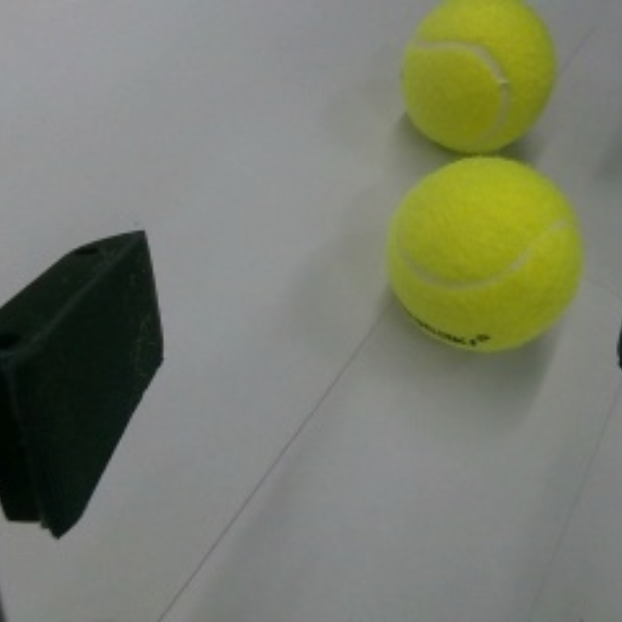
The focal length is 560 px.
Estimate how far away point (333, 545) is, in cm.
17.4
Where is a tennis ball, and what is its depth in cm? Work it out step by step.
Position in the image: (483, 252)
Opposite edges: (387, 255), (581, 255)
Size in pixels = 581 - 387 = 194 px
Physical size ≈ 6.2 cm
Distance = focal length * physical size / size in pixels = 560 * 6.2 / 194 = 17.9 cm
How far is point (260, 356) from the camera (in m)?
0.203
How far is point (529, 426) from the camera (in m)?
0.206
